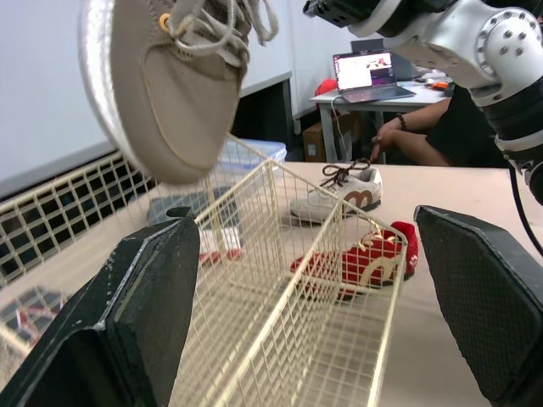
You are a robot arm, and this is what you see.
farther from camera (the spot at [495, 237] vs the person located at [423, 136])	The person located at [423, 136].
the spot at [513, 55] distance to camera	9.3 inches.
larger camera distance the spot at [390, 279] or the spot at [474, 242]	The spot at [390, 279].
